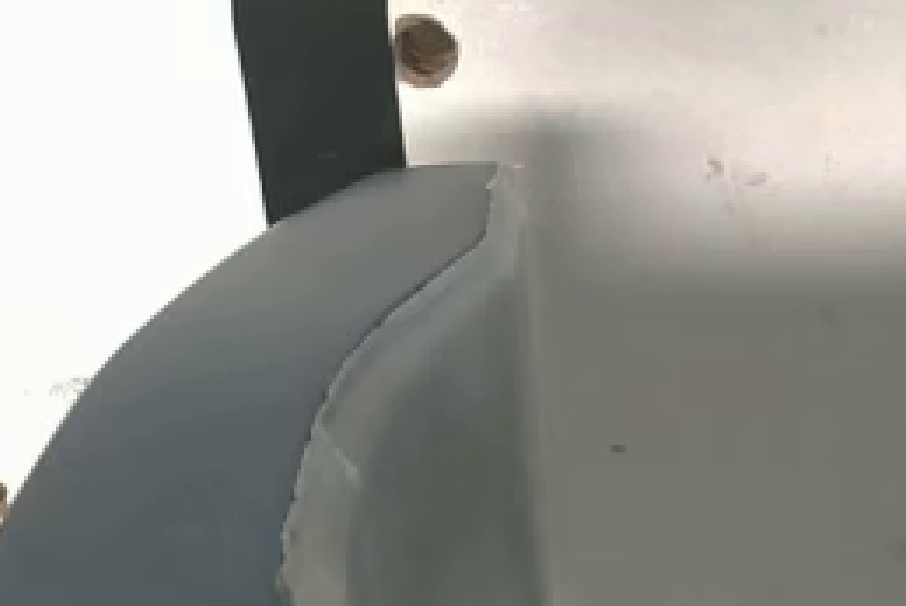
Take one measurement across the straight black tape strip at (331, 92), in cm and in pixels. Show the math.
Real span ≈ 2.0 cm
Edges: (247, 102), (397, 86)
Apparent span = √((397 - 247)² + (102 - 86)²) = 151 px
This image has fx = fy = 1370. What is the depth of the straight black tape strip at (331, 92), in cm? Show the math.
Distance from the camera = focal length × real span / apparent span = 1370 × 2.0 / 151 = 18.1 cm
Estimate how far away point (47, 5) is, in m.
0.175
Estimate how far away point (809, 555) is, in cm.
20.3
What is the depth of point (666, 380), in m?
0.192
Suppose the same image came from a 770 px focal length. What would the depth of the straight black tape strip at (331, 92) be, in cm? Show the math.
Distance from the camera = focal length × real span / apparent span = 770 × 2.0 / 151 = 10.2 cm
